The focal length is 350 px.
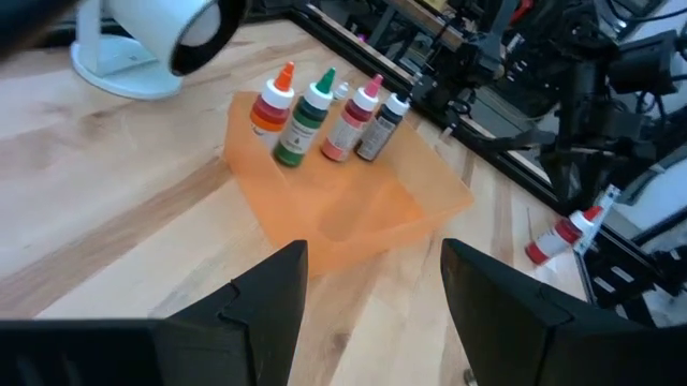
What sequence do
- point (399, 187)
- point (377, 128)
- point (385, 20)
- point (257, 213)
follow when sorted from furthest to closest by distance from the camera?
1. point (385, 20)
2. point (399, 187)
3. point (377, 128)
4. point (257, 213)

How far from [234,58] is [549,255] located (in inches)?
22.18

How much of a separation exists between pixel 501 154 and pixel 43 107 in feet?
2.49

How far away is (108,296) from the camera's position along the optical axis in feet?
0.74

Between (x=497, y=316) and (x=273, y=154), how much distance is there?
1.182 feet

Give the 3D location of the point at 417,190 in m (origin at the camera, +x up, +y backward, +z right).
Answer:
(0.009, -0.484, 0.099)

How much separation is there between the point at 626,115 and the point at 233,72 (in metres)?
0.54

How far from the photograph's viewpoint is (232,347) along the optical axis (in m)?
0.05

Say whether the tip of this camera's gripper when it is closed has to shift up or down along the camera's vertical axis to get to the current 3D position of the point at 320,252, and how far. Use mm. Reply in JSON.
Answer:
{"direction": "down", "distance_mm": 25}

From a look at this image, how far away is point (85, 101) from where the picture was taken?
1.067 ft

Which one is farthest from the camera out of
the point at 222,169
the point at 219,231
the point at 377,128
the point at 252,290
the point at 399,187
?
the point at 399,187

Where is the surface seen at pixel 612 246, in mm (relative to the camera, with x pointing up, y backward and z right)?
(-105, -731, 566)

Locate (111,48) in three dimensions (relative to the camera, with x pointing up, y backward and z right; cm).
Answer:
(15.5, -36.1, -24.7)

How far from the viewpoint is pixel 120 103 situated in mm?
345

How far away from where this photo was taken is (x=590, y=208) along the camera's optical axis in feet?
1.64

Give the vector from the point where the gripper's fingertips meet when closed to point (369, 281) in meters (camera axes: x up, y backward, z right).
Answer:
(-0.066, -0.237, 0.014)

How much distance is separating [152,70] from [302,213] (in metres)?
0.27

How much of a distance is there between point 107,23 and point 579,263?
794mm

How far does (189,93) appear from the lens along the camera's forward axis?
1.338 feet

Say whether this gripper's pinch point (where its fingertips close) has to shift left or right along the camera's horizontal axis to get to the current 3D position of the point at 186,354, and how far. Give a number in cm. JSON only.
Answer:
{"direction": "left", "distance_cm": 2.9}

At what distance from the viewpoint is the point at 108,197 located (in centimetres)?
27.3

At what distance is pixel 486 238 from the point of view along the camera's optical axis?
52.0cm

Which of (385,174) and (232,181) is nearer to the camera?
(232,181)

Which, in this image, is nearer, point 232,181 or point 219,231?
point 219,231

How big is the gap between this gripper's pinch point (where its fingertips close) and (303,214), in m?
0.17

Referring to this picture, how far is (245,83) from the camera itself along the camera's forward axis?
486 mm

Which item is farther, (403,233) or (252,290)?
(403,233)
